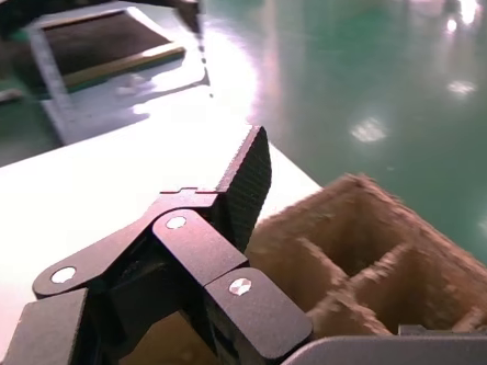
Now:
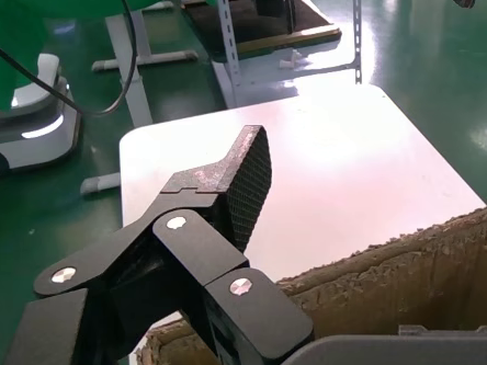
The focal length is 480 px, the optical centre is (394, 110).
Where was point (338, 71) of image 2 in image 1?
[186, 90]
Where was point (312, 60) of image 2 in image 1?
[156, 83]
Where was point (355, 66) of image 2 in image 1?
[205, 82]
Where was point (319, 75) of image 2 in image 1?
[166, 96]
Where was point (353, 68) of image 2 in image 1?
[203, 84]
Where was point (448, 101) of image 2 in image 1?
[313, 103]
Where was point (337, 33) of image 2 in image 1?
[180, 51]
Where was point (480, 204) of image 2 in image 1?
hidden
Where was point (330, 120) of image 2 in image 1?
[171, 142]
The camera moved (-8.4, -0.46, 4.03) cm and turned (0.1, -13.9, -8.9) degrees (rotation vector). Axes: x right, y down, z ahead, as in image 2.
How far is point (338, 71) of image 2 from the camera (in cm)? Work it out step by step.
Match in image 1: (186, 90)
Lens distortion: small
Corrected for the turn = (186, 90) rotated by (-0.1, 13.9, 8.9) degrees = (318, 71)
Disparity in x = 318 − 338 = -20 px
Pixels from centre = 318 − 394 = -76 px
Depth = (focal length × move right − pixels from centre × move ahead) / disparity = (480 × (-8.4) − (-76) × 4.03) / (-20) = (-4032 − (-306.28)) / (-20) = -3725.72 / (-20) = 186.3 cm
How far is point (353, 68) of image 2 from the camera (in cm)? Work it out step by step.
Match in image 1: (203, 84)
Lens distortion: small
Corrected for the turn = (203, 84) rotated by (-0.1, 13.9, 8.9) degrees = (334, 68)
Disparity in x = 334 − 353 = -19 px
Pixels from centre = 334 − 394 = -60 px
Depth = (focal length × move right − pixels from centre × move ahead) / disparity = (480 × (-8.4) − (-60) × 4.03) / (-19) = (-4032 − (-241.8)) / (-19) = -3790.2 / (-19) = 199.5 cm
